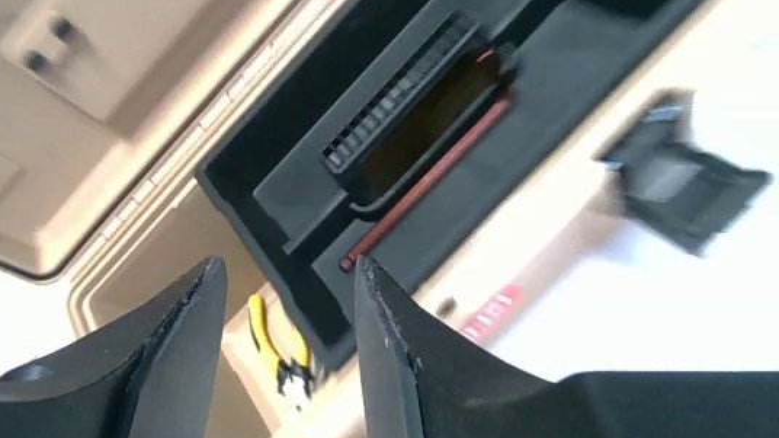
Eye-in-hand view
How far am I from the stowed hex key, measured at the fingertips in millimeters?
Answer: 231 mm
